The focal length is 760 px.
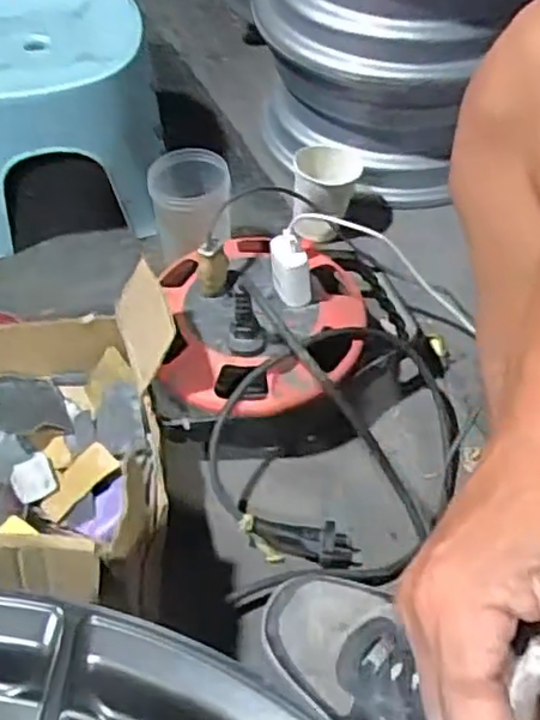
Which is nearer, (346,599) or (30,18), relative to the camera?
(346,599)

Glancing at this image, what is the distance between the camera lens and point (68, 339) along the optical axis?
2.317ft

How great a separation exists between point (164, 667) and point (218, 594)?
9.43 inches

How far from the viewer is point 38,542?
0.464 metres

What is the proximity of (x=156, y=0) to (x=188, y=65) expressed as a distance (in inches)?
8.41

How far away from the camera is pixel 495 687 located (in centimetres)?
22.9

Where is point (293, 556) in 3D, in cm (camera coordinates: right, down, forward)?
(1.9, 15.9, 62.9)

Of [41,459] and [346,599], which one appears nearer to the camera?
[346,599]

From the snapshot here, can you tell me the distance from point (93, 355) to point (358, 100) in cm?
39.5

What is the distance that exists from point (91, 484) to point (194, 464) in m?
0.101

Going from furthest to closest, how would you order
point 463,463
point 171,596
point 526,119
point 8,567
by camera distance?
point 463,463
point 171,596
point 8,567
point 526,119

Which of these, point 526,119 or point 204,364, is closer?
point 526,119

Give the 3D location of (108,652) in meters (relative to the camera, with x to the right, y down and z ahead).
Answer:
(-0.079, 0.143, 0.379)

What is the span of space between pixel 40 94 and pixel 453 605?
2.109ft

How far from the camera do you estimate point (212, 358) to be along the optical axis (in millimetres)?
644

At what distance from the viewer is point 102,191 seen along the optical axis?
0.849 m

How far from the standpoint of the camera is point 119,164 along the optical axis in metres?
0.803

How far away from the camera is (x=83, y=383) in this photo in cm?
72.8

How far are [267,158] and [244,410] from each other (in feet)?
1.571

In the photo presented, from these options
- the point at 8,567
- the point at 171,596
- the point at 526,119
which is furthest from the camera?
the point at 171,596

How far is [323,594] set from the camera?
1.867 feet

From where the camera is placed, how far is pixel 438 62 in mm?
773

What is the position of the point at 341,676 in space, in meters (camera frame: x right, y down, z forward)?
(0.047, 0.209, 0.519)
